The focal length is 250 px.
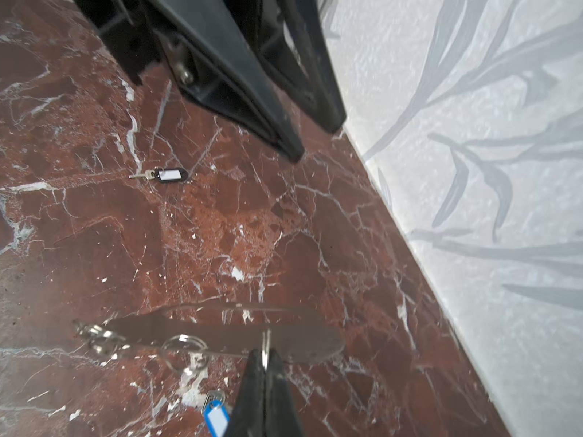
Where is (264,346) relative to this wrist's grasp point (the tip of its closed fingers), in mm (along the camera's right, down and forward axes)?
(-23, 100, 213)

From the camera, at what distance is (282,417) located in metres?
0.062

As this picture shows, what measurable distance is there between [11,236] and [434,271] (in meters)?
0.671

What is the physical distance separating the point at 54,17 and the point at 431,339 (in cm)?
83.6

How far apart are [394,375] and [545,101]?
0.428 m

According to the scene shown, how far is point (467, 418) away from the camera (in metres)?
0.410

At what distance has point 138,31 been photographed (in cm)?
10.8

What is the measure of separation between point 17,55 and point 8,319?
372 mm

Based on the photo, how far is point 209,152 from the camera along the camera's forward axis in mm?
409

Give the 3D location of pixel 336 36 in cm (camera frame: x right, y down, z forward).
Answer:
(11.2, -44.9, 67.3)

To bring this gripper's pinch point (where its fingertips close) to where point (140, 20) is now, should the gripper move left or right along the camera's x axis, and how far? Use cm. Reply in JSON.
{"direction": "left", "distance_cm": 4.7}

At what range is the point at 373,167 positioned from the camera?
0.625 meters

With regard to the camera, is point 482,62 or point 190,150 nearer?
point 190,150

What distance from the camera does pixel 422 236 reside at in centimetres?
55.4

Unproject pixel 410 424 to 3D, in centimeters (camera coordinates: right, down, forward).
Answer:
(16.1, 26.5, 36.0)

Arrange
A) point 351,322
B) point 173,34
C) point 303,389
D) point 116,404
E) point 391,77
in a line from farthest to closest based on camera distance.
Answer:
point 391,77
point 351,322
point 303,389
point 116,404
point 173,34

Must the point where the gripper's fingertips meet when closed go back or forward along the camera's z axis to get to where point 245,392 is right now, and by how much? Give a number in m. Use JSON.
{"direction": "back", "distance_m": 0.024}

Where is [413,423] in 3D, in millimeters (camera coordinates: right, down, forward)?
(165, 266, 362)

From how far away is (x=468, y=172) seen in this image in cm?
48.2

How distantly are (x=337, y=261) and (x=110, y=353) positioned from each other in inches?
13.16

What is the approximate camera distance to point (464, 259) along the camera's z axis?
49.9 centimetres

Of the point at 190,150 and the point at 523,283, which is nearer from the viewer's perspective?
the point at 190,150

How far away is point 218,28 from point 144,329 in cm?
28.3

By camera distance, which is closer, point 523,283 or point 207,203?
point 207,203

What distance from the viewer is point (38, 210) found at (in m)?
0.252

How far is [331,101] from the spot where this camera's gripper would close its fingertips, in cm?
10.1

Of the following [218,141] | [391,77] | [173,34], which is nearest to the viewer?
[173,34]
